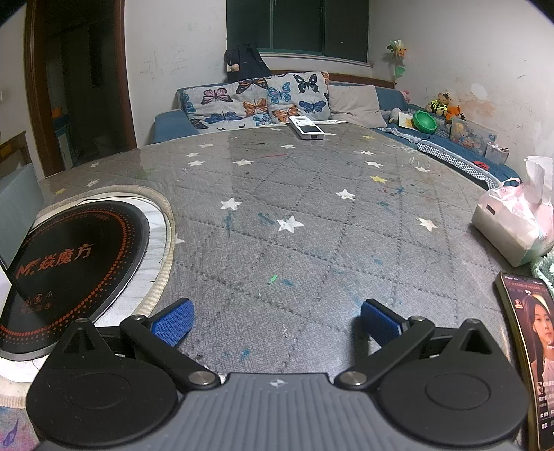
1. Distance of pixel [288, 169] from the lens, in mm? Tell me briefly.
The depth of pixel [288, 169] is 334 mm.
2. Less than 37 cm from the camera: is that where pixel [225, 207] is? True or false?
True
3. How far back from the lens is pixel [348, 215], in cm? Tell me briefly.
Pixel [348, 215] sits 24.6 cm from the camera.
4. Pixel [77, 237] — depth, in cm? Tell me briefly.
Pixel [77, 237] lies at roughly 22.5 cm from the camera.
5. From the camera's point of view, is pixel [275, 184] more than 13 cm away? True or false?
True
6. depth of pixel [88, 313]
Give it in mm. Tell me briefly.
Seen from the camera, pixel [88, 313] lies at a depth of 150 mm.
